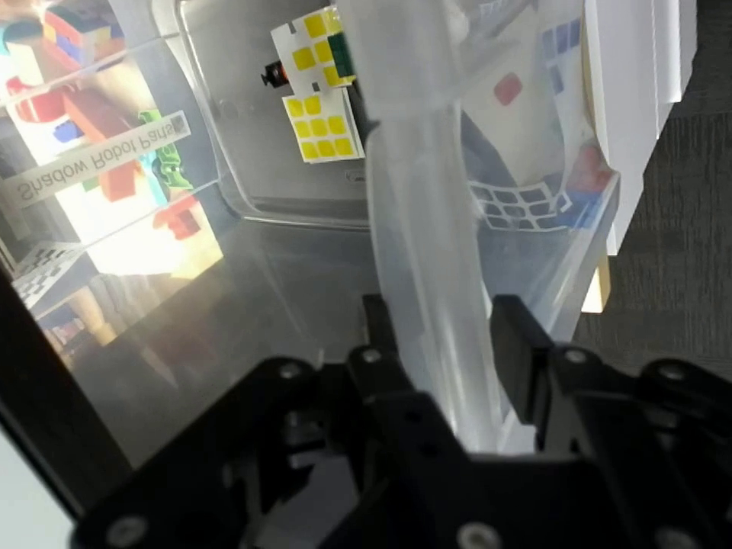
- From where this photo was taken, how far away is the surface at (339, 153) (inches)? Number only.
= 17.8
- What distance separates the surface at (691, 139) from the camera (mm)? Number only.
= 1214
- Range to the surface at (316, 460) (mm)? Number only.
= 120
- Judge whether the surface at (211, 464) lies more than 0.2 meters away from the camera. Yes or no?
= no
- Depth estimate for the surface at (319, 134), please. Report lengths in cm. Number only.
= 45.2
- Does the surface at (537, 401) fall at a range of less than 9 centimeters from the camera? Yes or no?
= no
